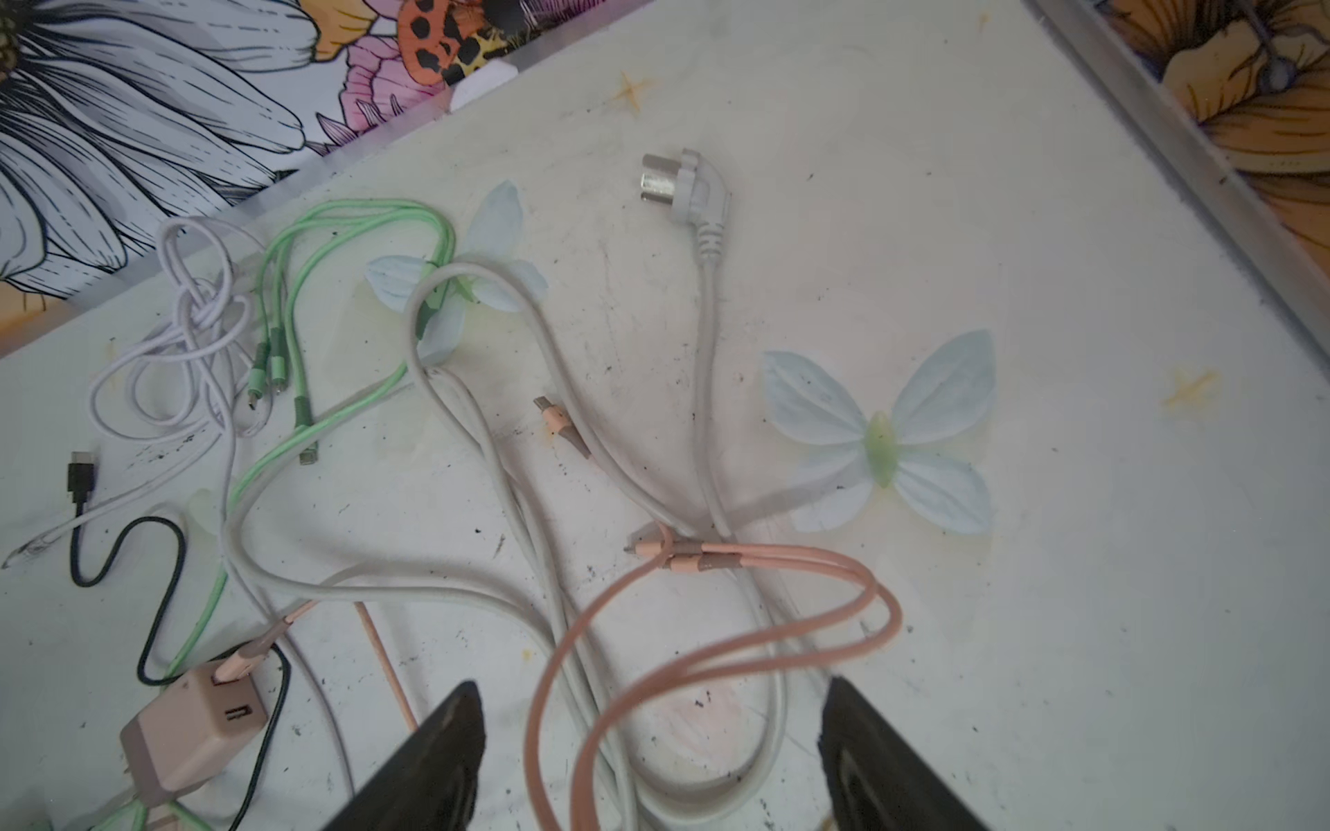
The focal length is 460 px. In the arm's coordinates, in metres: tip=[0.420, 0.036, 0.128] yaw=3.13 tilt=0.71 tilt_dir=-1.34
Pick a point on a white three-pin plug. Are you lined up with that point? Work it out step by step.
White three-pin plug: at (684, 188)
Where the gripper would land, going straight down: (700, 618)
Gap right in the picture ≈ -0.001 m
Gap up in the picture ≈ 0.190 m
Picture right, in the arm's axes = (cos(yaw), sin(yaw)) = (cos(3.13), sin(3.13)) = (-1.000, 0.012)
Picture up, in the arm's axes = (-sin(yaw), cos(yaw)) = (-0.012, -1.000)
Move = gap right × picture right + gap up × picture up = -0.001 × (-1.000, 0.012) + 0.190 × (-0.012, -1.000) = (-0.001, -0.190) m
Goal = tip + move = (0.420, 0.036) + (-0.001, -0.190) = (0.419, -0.154) m
Distance to move = √((-0.001)² + (-0.190)²) = 0.190 m
Lined up (within 0.02 m)? 0.190 ≥ 0.02, so no
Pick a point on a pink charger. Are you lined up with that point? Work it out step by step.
Pink charger: at (191, 735)
Where the gripper would land, going straight down: (700, 618)
Gap right in the picture ≈ -0.236 m
Gap up in the picture ≈ -0.050 m
Picture right, in the arm's axes = (cos(yaw), sin(yaw)) = (cos(3.13), sin(3.13)) = (-1.000, 0.012)
Picture up, in the arm's axes = (-sin(yaw), cos(yaw)) = (-0.012, -1.000)
Move = gap right × picture right + gap up × picture up = -0.236 × (-1.000, 0.012) + (-0.050) × (-0.012, -1.000) = (0.237, 0.047) m
Goal = tip + move = (0.420, 0.036) + (0.237, 0.047) = (0.657, 0.083) m
Distance to move = √(0.237² + 0.047²) = 0.242 m
Lined up (within 0.02 m)? 0.242 ≥ 0.02, so no
